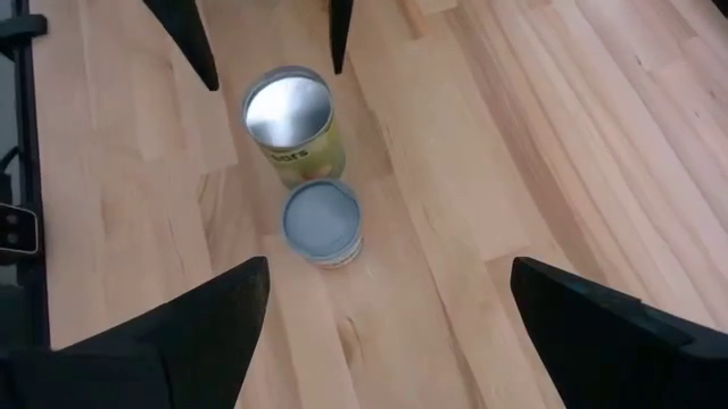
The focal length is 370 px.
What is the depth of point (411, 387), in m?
0.293
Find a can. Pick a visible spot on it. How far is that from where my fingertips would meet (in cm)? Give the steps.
Where the fingertips would meet: at (396, 270), depth ≈ 10.9 cm
Can: at (289, 123), depth ≈ 26.3 cm
Ahead = object depth - fingertip depth = 26.3 - 10.9 = 15.4 cm
Right of the fingertips ≈ -6.1 cm
Down from the fingertips ≈ -7.9 cm
Total distance = √(ahead² + right² + down²) = √(15.4² + (-6.1)² + (-7.9)²) = 18.4 cm
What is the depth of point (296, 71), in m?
0.274
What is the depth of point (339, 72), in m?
0.217
